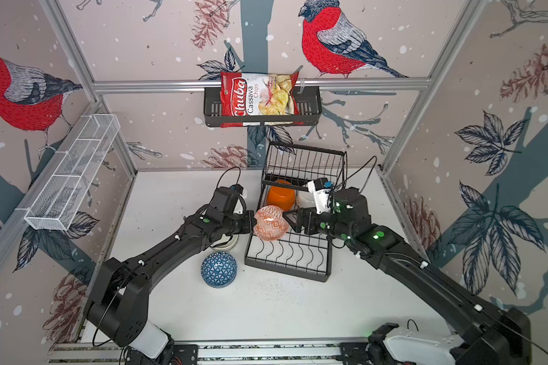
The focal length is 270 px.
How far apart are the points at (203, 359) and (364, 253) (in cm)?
55.1
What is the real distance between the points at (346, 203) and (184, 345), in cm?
60.7
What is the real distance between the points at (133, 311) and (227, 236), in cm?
35.0
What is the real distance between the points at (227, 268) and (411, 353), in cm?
53.5
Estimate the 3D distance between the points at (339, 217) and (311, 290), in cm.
39.1
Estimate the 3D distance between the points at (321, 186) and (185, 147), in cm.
71.6
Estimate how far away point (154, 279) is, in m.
0.474
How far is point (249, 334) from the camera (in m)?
0.793
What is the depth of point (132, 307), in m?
0.428
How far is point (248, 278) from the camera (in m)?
0.907
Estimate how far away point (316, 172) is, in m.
0.950
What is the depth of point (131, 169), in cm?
123.5
